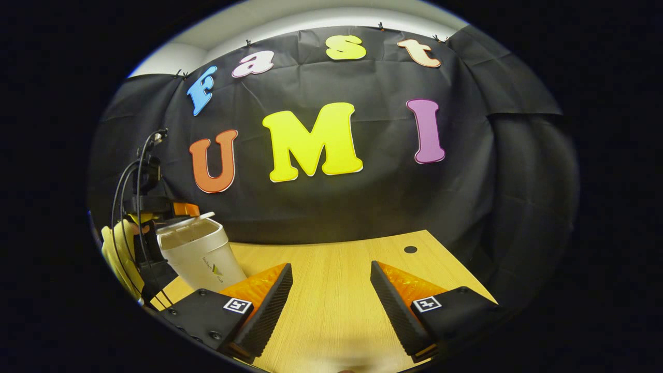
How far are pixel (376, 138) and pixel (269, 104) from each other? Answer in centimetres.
47.6 centimeters.
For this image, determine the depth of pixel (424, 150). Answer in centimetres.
58.0 centimeters.
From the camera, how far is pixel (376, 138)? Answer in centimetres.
58.3 centimeters.
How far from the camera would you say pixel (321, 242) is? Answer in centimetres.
71.7 centimeters.
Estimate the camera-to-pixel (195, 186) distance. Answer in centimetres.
65.5 centimeters.
